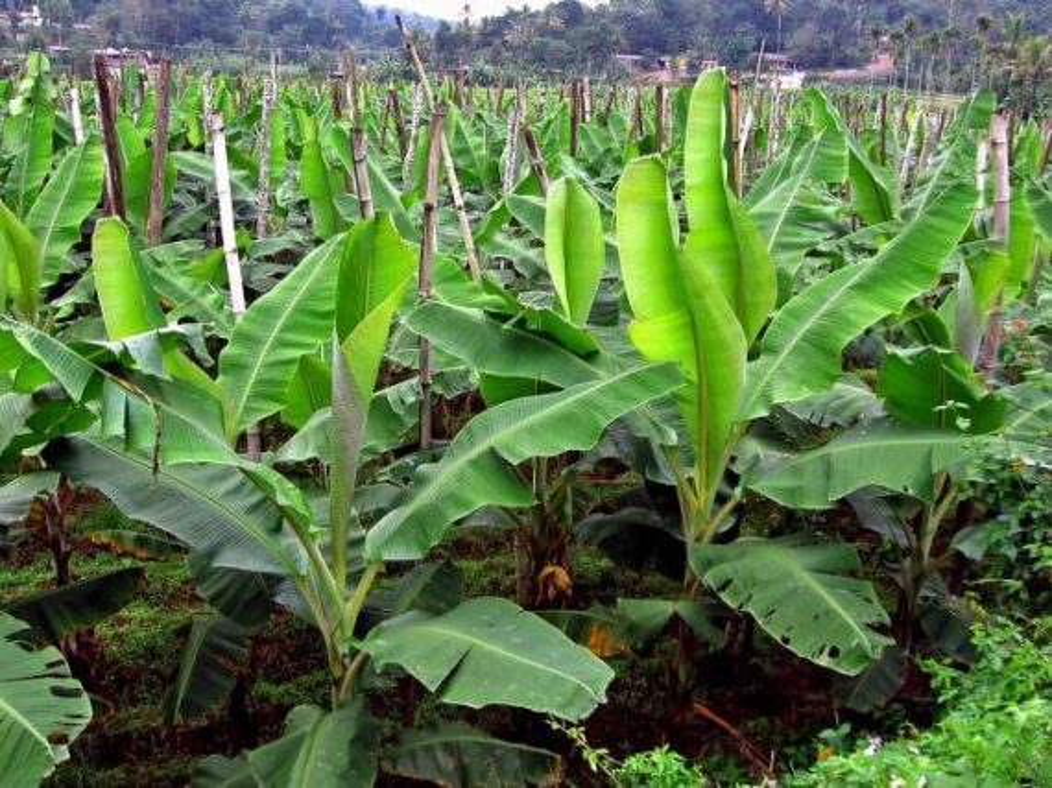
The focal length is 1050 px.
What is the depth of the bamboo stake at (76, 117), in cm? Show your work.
Edges: (72, 85), (80, 143)
Real size ≈ 36.0 cm
Size in pixels = √((80 - 72)² + (143 - 85)²) = 59 px
Depth = focal length × real size / size in pixels = 1050 × 36.0 / 59 = 640.7 cm
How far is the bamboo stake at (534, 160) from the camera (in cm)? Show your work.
Edges: (525, 124), (545, 195)
Real size ≈ 32.4 cm
Size in pixels = √((545 - 525)² + (195 - 124)²) = 74 px
Depth = focal length × real size / size in pixels = 1050 × 32.4 / 74 = 459.7 cm
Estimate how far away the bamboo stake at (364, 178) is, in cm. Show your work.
Edges: (355, 126), (367, 219)
Real size ≈ 35.0 cm
Size in pixels = √((367 - 355)² + (219 - 126)²) = 94 px
Depth = focal length × real size / size in pixels = 1050 × 35.0 / 94 = 391.0 cm
